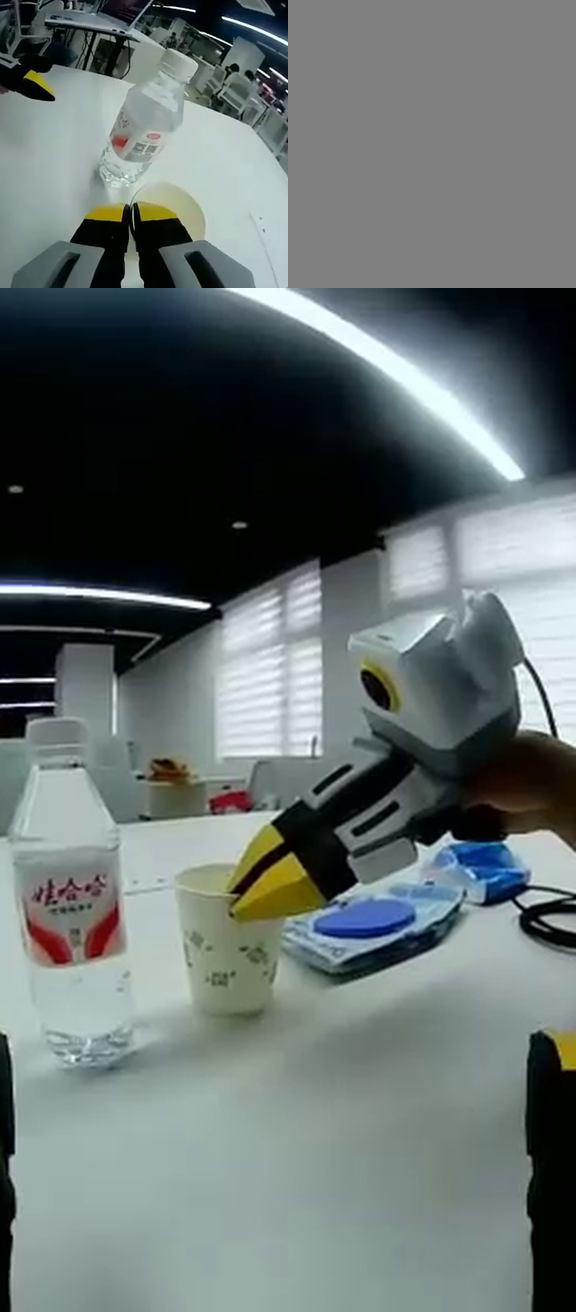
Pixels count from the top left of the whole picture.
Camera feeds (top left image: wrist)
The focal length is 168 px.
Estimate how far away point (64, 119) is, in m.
0.272
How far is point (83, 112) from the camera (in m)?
0.307
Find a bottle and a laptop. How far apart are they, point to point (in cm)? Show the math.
Bottle: at (145, 130), depth ≈ 14.7 cm
Laptop: at (137, 0), depth ≈ 41.2 cm
Difference across the image ≈ 40.2 cm
Depth difference = 41.2 - 14.7 = 26.5 cm
Distance = √(difference across the image² + depth difference²) = √(40.2² + 26.5²) = 48.1 cm
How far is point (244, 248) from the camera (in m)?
0.188
